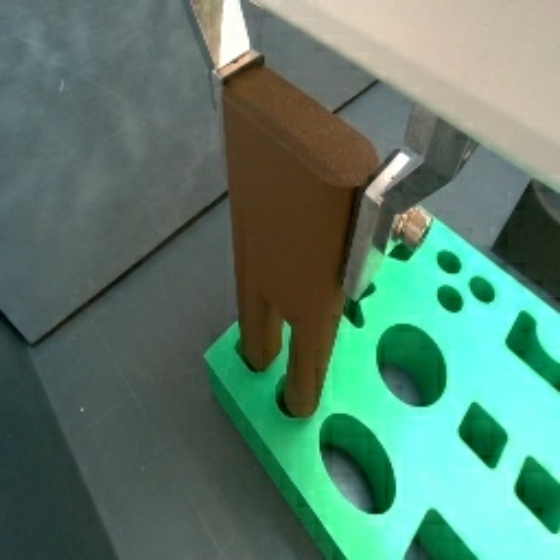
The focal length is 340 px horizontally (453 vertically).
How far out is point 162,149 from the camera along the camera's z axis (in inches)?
14.55

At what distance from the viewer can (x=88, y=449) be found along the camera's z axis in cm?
27.7

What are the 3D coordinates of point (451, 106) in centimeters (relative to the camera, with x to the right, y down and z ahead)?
(3.5, -2.6, 6.7)

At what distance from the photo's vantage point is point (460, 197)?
0.425 metres

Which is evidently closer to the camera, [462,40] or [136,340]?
[462,40]

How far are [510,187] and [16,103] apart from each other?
54.7 centimetres

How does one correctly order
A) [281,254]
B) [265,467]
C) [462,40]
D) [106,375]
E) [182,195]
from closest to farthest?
[462,40] < [281,254] < [265,467] < [106,375] < [182,195]

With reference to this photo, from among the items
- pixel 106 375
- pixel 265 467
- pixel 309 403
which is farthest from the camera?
pixel 106 375

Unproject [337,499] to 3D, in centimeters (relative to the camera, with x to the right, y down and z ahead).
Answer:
(4.1, 10.3, 21.5)

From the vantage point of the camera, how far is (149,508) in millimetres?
257

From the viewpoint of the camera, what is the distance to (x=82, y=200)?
328 millimetres

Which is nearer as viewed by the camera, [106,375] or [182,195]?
[106,375]

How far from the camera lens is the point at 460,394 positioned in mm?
249

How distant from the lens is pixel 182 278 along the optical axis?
359 mm

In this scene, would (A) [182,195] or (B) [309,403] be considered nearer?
(B) [309,403]

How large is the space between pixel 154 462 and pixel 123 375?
2.75 inches

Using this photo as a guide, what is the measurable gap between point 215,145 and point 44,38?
0.174 m

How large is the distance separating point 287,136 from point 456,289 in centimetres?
23.6

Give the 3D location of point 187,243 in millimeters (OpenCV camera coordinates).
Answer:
(-97, -32, 384)

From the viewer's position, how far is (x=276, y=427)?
0.236 m

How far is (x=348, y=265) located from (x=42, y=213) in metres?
0.302

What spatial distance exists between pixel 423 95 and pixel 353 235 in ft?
0.181

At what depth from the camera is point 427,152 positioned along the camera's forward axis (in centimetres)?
9.5
